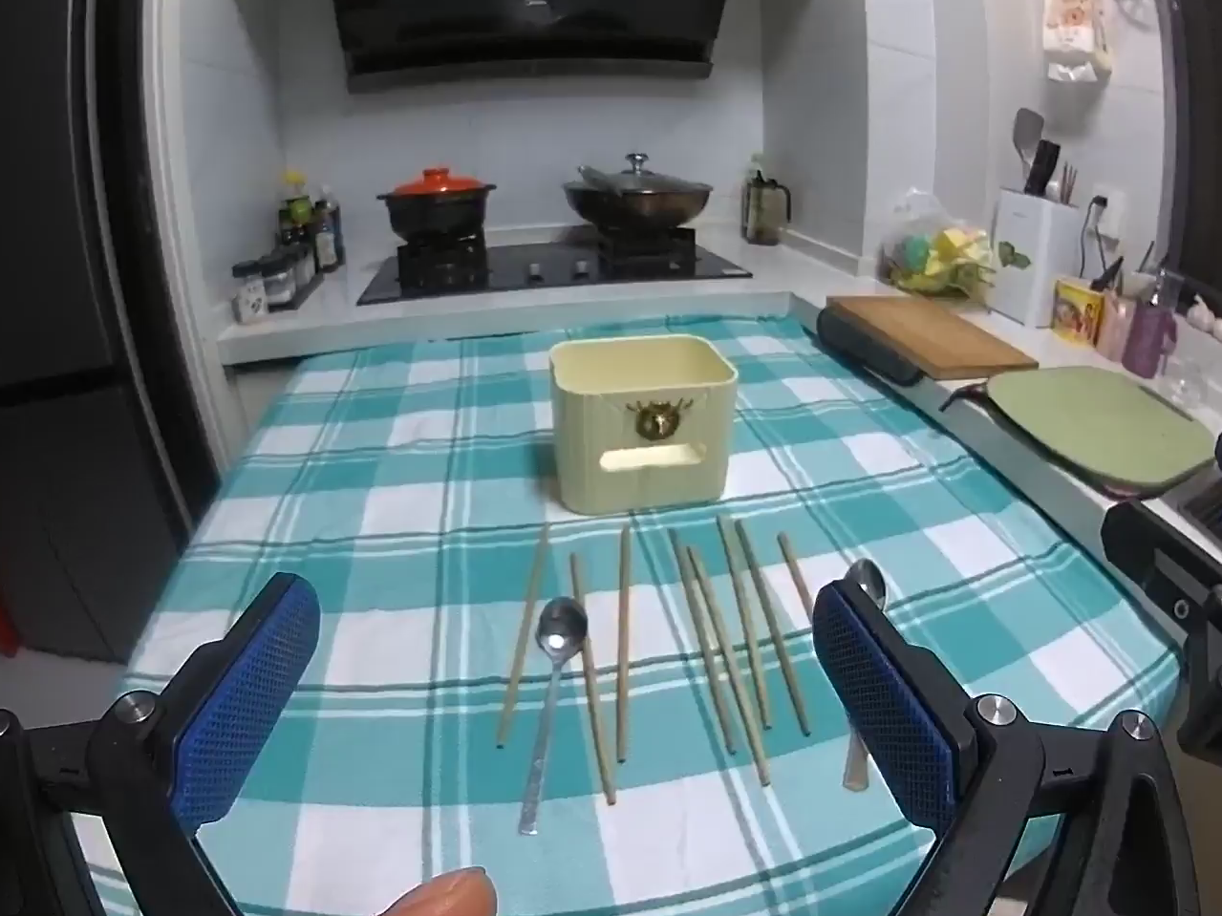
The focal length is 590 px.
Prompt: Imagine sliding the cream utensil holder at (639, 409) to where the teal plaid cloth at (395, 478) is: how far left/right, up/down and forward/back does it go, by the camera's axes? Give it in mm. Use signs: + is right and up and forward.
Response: [-242, -72, 112]

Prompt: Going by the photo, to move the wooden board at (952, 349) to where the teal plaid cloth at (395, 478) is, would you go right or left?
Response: left

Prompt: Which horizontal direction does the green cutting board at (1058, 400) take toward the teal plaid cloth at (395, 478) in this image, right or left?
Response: left

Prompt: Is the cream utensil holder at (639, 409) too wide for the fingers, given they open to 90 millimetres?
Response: yes

